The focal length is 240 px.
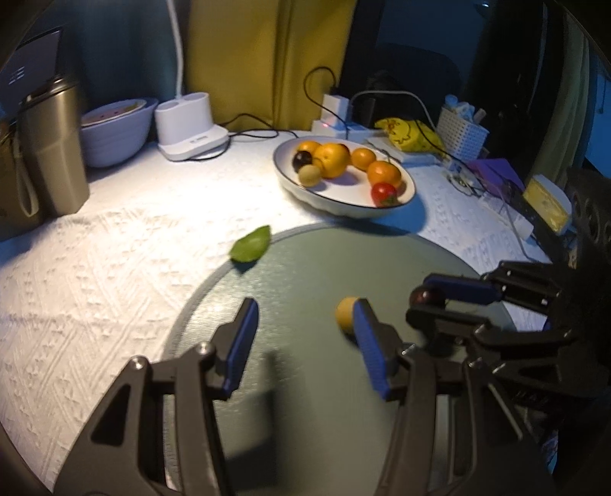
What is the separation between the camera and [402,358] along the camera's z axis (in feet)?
0.23

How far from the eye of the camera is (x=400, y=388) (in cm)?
6.1

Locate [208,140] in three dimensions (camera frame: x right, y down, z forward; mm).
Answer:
(-139, -153, 295)

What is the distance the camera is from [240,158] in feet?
0.98

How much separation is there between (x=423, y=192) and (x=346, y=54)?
1.073 feet

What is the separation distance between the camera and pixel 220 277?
16.4 centimetres

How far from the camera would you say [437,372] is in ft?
0.21

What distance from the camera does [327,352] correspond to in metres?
0.14

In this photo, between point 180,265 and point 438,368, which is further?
point 180,265

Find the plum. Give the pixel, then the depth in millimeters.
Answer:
(426, 296), 132 millimeters

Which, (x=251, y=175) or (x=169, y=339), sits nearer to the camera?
(x=169, y=339)

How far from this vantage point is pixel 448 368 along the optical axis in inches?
2.53

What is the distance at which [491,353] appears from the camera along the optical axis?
0.08 meters

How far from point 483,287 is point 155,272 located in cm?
23.9

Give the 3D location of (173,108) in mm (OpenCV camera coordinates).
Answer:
(-186, -198, 254)

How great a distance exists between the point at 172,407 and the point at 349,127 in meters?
0.46

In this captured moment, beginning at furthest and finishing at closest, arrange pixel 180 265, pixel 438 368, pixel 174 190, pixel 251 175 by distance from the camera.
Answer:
pixel 251 175
pixel 174 190
pixel 180 265
pixel 438 368

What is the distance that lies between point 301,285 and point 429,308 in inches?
3.60
